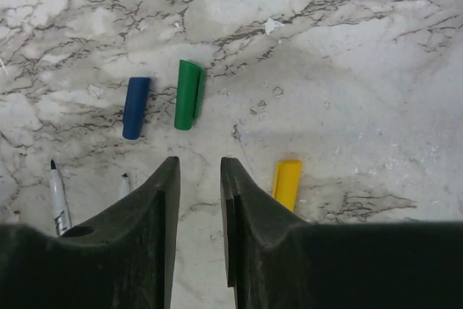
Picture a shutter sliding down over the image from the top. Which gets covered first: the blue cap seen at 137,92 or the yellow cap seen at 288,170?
the blue cap
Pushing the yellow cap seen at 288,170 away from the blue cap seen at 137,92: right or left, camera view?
right
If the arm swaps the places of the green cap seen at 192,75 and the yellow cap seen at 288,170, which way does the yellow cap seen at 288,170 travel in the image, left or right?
left
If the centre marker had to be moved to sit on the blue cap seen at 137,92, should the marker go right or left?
left
